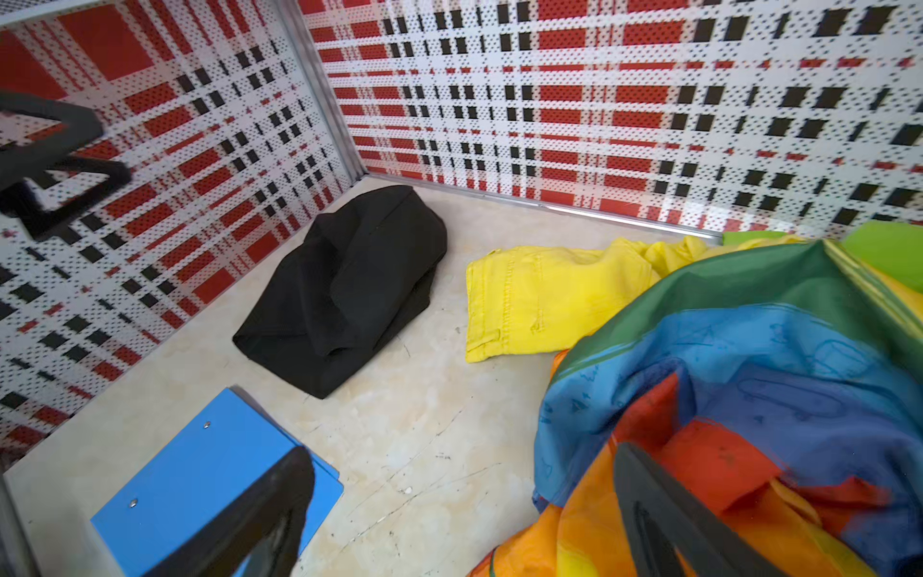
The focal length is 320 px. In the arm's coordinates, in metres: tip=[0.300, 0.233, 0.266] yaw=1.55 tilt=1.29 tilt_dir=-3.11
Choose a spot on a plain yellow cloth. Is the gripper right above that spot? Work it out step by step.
Plain yellow cloth: pixel (543, 295)
Going straight down, the gripper lands: below the picture
Error right in the picture ~ 0.069 m
Error up in the picture ~ 0.235 m
Picture right, in the arm's axes = (cos(yaw), sin(yaw)) = (cos(1.55), sin(1.55)) = (0.021, 1.000)
Picture up, in the arm's axes = (-sin(yaw), cos(yaw)) = (-1.000, 0.021)
Move = error right * picture right + error up * picture up = 0.069 * (0.021, 1.000) + 0.235 * (-1.000, 0.021) = (-0.234, 0.074) m
Target = tip + move = (0.300, 0.233) + (-0.234, 0.074) = (0.066, 0.307) m
Distance to move = sqrt((-0.234)**2 + 0.074**2) = 0.245 m
Lined up (within 0.02 m)? 0.245 >= 0.02, so no
